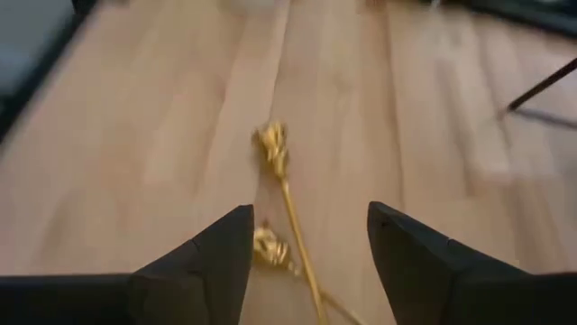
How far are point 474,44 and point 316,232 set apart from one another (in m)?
0.382

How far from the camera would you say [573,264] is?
10.98 inches

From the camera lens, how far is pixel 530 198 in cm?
30.6

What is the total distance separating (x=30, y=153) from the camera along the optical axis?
0.225 meters

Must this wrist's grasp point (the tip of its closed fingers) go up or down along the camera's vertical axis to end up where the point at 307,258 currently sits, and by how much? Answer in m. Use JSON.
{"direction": "down", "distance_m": 0.056}

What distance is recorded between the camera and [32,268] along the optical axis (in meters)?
0.191

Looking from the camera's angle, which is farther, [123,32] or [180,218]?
[123,32]

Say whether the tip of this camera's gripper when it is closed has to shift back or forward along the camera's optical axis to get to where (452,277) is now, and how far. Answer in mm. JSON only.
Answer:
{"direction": "back", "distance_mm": 48}

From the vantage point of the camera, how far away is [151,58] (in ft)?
0.957

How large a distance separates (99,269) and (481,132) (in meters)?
0.398

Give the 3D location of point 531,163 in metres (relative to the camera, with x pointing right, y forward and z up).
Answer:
(0.280, 0.330, 0.000)

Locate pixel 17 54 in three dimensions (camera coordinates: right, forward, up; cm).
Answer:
(-24.3, 26.3, 9.9)

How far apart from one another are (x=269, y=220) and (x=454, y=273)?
0.186 meters

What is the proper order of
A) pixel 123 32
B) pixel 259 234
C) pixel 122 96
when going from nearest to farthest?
1. pixel 259 234
2. pixel 122 96
3. pixel 123 32

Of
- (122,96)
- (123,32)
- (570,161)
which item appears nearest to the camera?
(122,96)

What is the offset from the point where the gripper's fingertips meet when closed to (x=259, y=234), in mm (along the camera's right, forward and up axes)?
(-30, 101, -32)

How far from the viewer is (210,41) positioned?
1.040ft

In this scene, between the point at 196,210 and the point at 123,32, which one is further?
the point at 123,32

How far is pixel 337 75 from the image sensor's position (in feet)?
1.092

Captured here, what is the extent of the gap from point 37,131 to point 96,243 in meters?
0.110

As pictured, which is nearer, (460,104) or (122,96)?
(122,96)

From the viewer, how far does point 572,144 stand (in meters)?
0.360

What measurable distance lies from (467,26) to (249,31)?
33.9cm

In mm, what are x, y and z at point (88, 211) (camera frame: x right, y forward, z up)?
(-146, 214, -35)

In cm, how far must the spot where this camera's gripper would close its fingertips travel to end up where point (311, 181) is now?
15.4

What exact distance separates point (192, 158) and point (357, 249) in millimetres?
159

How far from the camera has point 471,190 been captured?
0.967ft
